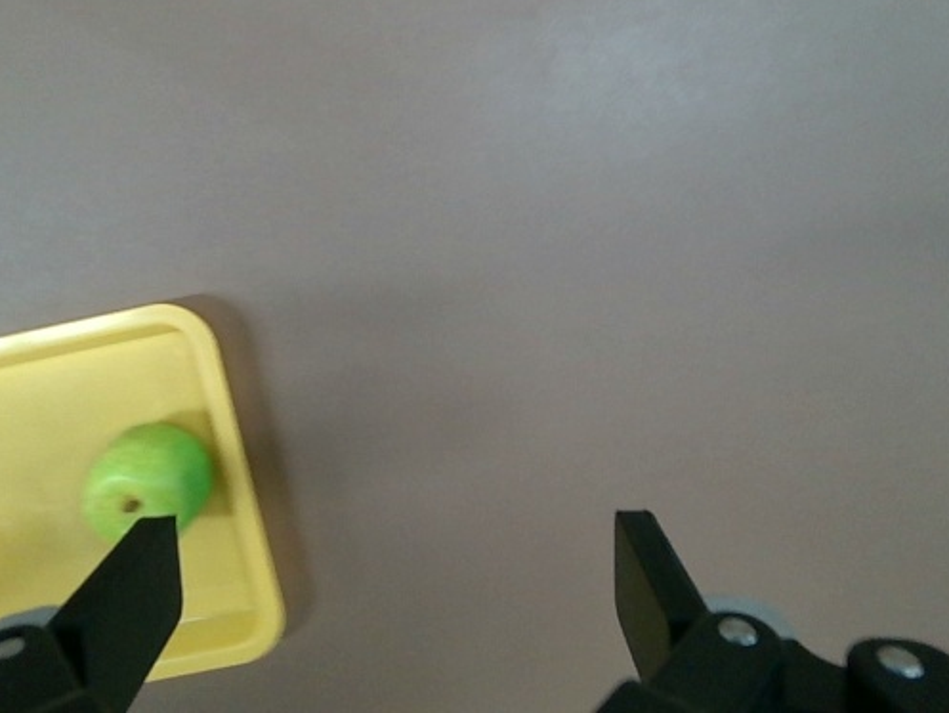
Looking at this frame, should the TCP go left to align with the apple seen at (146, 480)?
yep

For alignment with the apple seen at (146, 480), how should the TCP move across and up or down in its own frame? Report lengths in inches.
7.1 inches to the left, 4.7 inches down

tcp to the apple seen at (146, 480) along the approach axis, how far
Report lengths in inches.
11.7 inches

